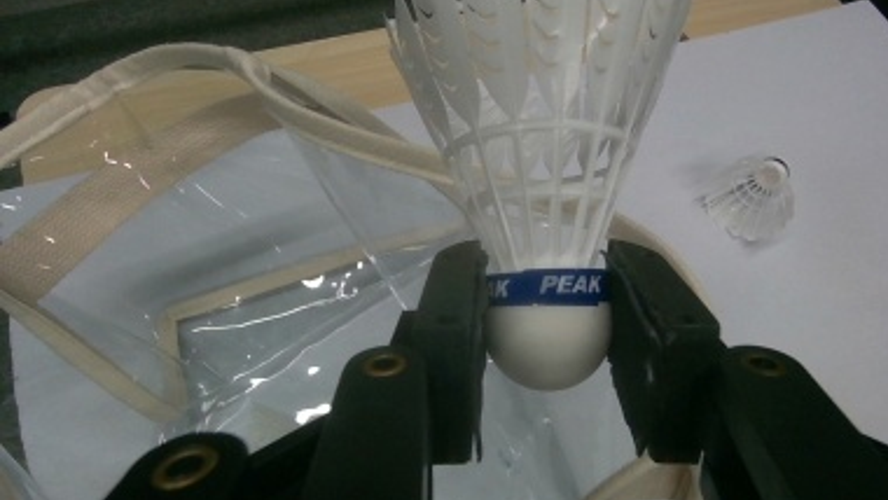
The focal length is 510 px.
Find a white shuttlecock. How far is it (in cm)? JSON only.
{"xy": [748, 202], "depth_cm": 41.1}
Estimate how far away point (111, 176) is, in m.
0.233
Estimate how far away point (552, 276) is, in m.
0.092
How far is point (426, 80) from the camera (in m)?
0.094
